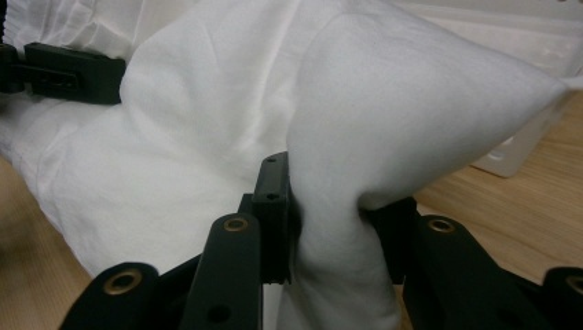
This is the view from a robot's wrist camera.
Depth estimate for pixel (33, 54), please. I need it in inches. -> 5.2
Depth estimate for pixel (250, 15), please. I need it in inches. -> 4.4
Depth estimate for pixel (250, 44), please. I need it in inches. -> 4.2
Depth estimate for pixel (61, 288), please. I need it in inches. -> 7.9
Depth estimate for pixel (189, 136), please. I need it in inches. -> 4.7
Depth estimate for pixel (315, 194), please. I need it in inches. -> 3.0
